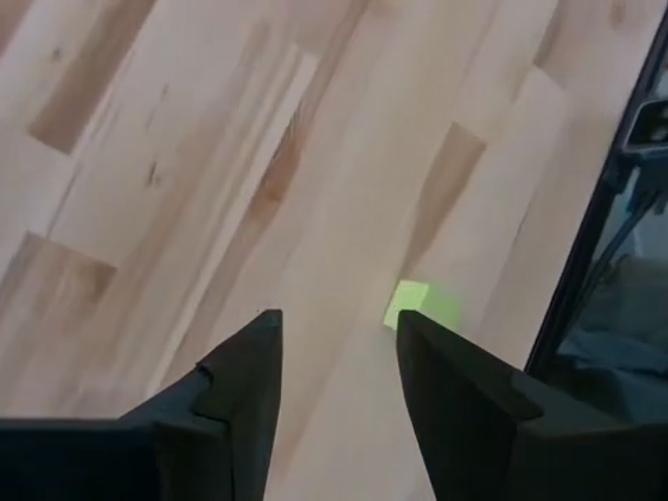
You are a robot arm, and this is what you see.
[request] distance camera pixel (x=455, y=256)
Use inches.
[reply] approx. 11.6 inches
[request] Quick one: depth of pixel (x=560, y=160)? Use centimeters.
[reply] approx. 32.8 centimeters
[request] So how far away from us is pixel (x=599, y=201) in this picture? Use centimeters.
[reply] approx. 34.3 centimeters
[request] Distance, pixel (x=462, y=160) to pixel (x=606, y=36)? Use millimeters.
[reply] approx. 160 millimeters
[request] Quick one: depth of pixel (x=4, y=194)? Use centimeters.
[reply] approx. 19.4 centimeters
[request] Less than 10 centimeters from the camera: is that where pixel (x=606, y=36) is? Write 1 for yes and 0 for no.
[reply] 0
